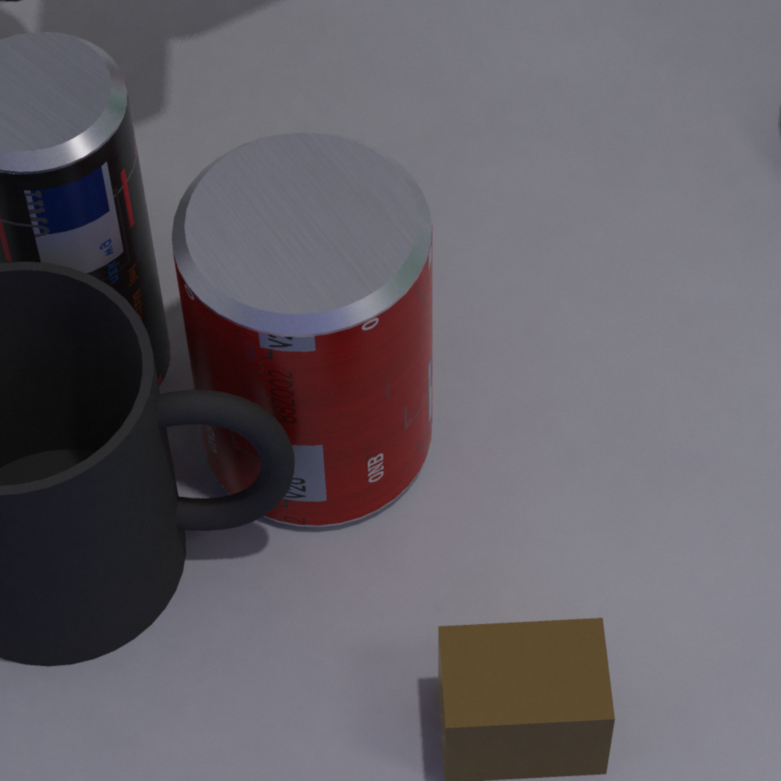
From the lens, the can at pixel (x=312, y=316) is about 59.6 centimeters away.
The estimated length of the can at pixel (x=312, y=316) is 12.6 centimeters.
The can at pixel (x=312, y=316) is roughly 7.2 centimeters across.
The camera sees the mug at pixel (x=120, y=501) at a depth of 60.6 centimeters.
